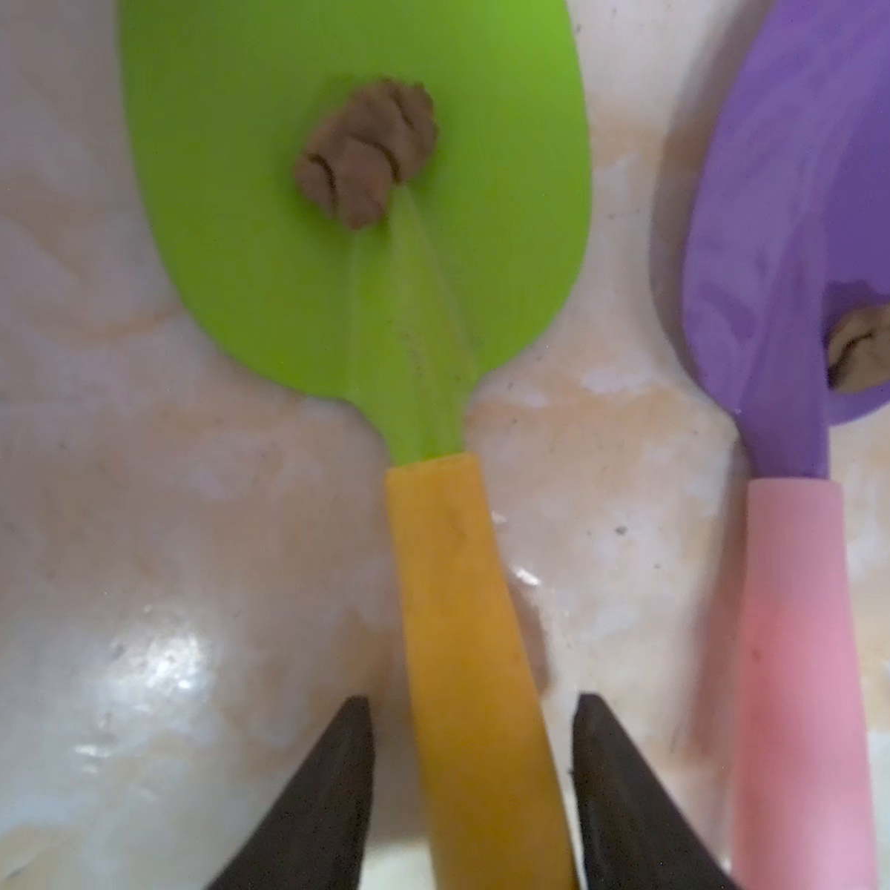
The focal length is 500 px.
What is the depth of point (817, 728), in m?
0.10
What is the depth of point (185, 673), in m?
0.09
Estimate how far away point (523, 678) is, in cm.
7.7
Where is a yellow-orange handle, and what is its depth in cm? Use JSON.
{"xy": [466, 616], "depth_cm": 7.7}
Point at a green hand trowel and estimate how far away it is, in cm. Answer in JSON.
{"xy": [351, 254], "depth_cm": 8.7}
